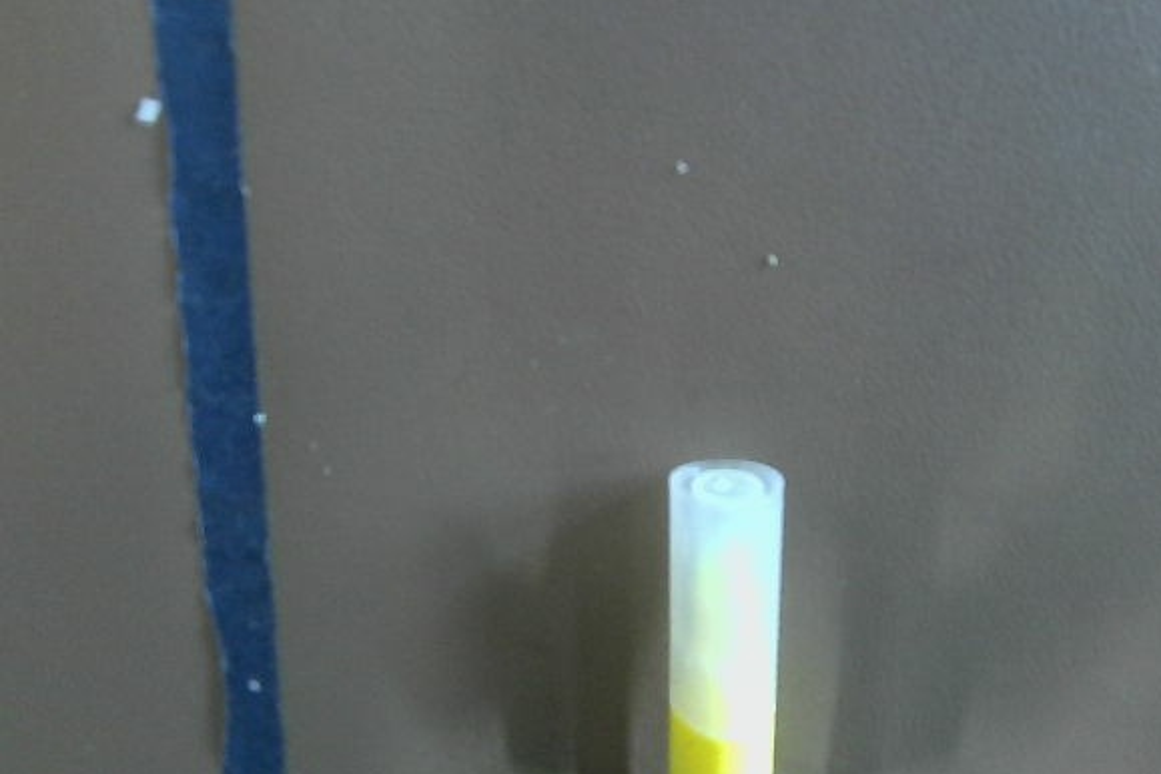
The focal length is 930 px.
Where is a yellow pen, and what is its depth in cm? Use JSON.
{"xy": [724, 502], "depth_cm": 12.8}
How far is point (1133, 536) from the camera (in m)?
0.140
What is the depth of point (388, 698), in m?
0.146
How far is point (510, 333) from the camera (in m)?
0.130
